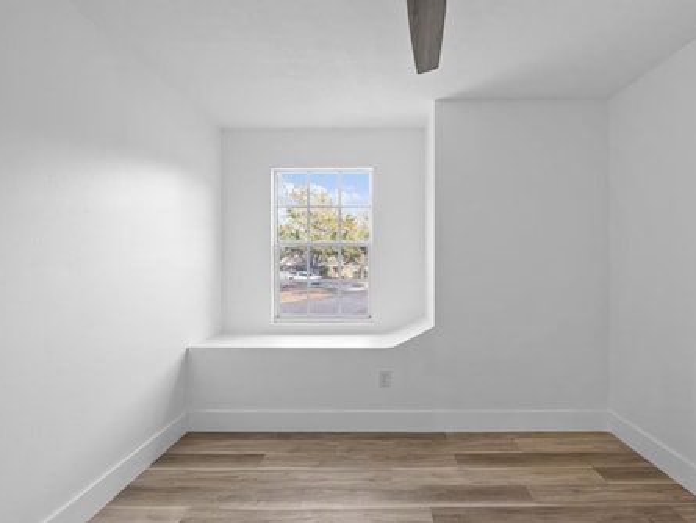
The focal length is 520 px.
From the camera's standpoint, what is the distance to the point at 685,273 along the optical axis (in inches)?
101

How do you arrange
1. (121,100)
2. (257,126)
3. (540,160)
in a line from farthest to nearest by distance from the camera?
(257,126) > (540,160) > (121,100)

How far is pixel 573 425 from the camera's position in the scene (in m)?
3.47

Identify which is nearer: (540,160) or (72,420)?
(72,420)

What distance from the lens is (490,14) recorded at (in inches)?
89.4

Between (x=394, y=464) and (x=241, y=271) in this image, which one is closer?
(x=394, y=464)

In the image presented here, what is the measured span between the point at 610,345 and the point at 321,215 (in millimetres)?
2482

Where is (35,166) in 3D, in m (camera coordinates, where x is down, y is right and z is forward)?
(-0.37, -1.21, 2.09)

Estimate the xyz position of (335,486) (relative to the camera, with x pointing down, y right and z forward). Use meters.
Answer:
(1.19, -0.06, 2.75)

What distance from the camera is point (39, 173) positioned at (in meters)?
2.12

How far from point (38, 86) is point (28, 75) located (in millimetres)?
57

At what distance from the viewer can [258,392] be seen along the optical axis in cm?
368

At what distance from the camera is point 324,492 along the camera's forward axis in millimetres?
2681

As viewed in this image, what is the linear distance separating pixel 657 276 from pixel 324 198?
8.68 ft

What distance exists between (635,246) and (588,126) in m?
0.93

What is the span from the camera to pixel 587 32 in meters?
2.43

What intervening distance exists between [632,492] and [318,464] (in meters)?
1.70

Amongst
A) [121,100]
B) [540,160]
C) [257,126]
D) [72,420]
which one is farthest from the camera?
[257,126]

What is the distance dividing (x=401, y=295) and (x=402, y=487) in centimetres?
189

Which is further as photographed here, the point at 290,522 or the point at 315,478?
the point at 315,478

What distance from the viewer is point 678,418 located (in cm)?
265

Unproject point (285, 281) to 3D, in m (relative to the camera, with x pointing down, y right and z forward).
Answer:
(0.17, -0.53, 4.50)

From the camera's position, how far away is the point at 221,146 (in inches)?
173
